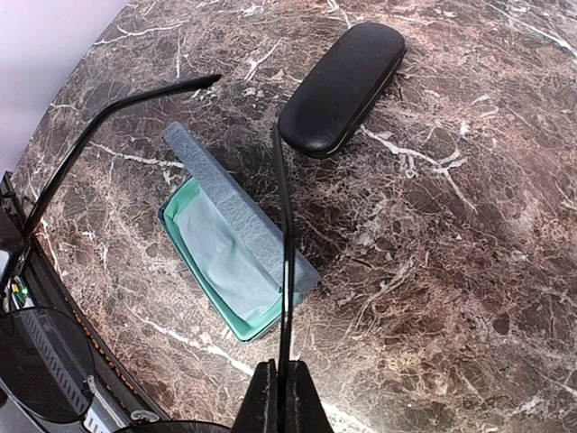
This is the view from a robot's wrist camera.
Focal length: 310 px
Can you tell how far pixel [382, 299] is from the camera (cm)? A rough figure will do.
Answer:
22 cm.
Give me the difference in range between pixel [111, 262] and pixel [331, 270], the first being farther. Give it in cm. A rough figure will do.
Answer:
8 cm.
Need depth of pixel [236, 361] from the camera. Give it in cm. A rough figure will do.
Answer:
25 cm.
Where along the depth axis is pixel [361, 380], counting from the camera (cm)? A rough figure will do.
Answer:
21 cm.
What's the z-distance of pixel [270, 141] from the camera (cm)? A rough figure will do.
Answer:
29 cm.
Please tell me the depth of pixel [65, 31] as seen from the camera. Give it in cm. A rough figure will do.
Answer:
48 cm.
What is the direct line distance between pixel [361, 380] and pixel [331, 270] (cm)? A rough figure will do.
Answer:
9 cm.
